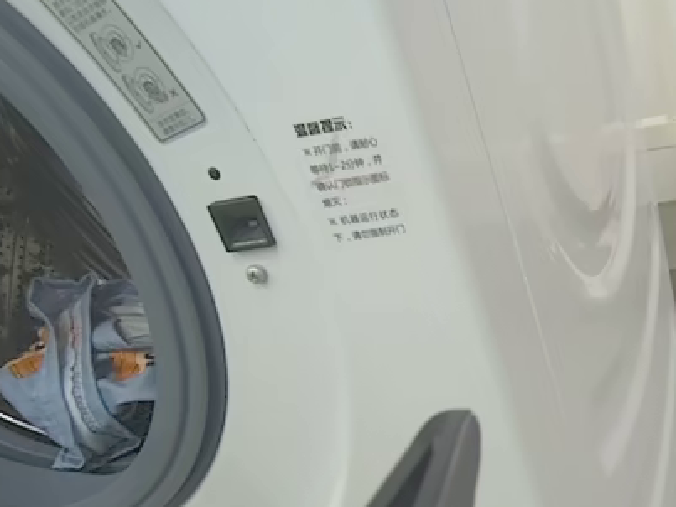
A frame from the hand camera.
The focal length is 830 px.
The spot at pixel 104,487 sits 21.2 inches from the camera.
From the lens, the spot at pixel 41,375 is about 22.3 inches away.
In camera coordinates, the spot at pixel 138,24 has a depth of 14.0 inches.
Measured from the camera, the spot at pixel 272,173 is 14.2 inches away.
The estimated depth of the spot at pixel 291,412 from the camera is 16.3 inches.
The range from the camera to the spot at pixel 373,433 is 14.7 inches.
